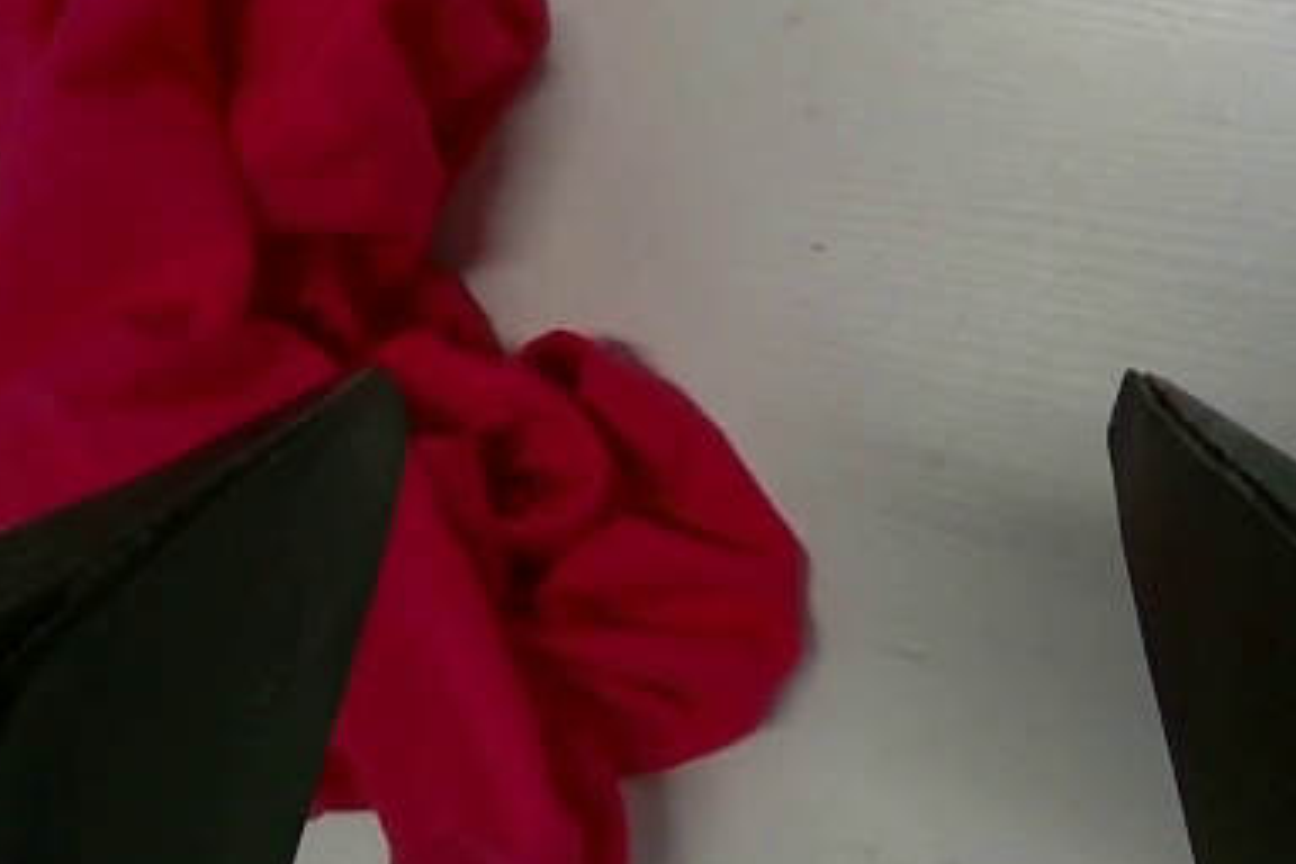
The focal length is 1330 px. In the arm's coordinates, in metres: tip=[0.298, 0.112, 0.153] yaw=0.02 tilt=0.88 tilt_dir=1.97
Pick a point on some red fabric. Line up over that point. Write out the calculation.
Red fabric: at (258, 21)
Going straight down, the gripper lands at: (1064, 273)
Error right in the image ≈ -0.168 m
Error up in the image ≈ 0.054 m
Image right, in the arm's axes = (cos(yaw), sin(yaw)) = (cos(0.02), sin(0.02)) = (1.000, 0.020)
Image up, in the arm's axes = (-sin(yaw), cos(yaw)) = (-0.020, 1.000)
Move = error right × image right + error up × image up = -0.168 × (1.000, 0.020) + 0.054 × (-0.020, 1.000) = (-0.169, 0.051) m
New position = tip + move = (0.298, 0.112) + (-0.169, 0.051) = (0.129, 0.163) m
Distance to move = √((-0.169)² + 0.051²) = 0.177 m
Lined up to begin with (within 0.02 m)? 0.177 ≥ 0.02, so no
